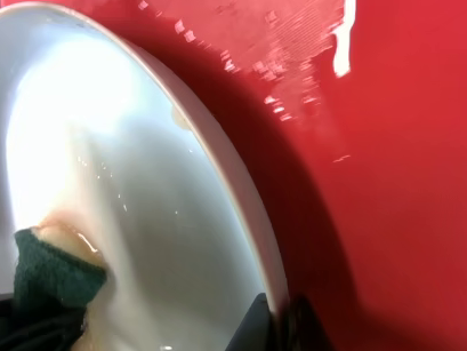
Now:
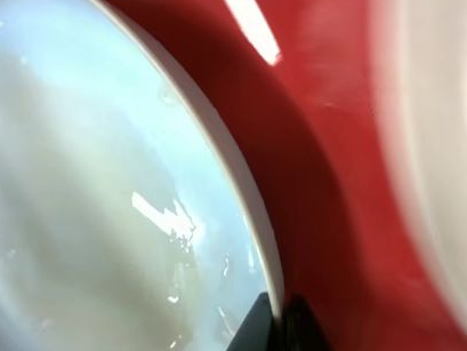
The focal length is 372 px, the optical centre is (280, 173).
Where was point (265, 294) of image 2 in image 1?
on the gripper
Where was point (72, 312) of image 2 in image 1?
[159, 329]
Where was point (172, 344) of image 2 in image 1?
out of view
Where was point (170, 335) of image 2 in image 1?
out of view
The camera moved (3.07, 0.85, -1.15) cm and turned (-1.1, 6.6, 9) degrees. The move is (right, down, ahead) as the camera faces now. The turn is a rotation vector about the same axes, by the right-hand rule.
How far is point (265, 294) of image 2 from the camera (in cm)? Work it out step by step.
Same point in image 1: it moves with the camera, so can't triangulate
Depth: about 8.8 cm
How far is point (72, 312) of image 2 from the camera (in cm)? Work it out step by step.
Same point in image 1: (159, 329)
Lens distortion: small
Corrected for the turn = (159, 329) rotated by (1.1, -6.6, -9) degrees = (138, 348)
Shift in x = 138 - 72 = 66 px
Pixels from centre = 138 - 280 = -142 px
Depth = (focal length * move right - pixels from centre * move ahead) / shift = (372 * 3.07 - (-142) * (-1.15)) / 66 = (1142.04 - 163.3) / 66 = 978.74 / 66 = 14.8 cm
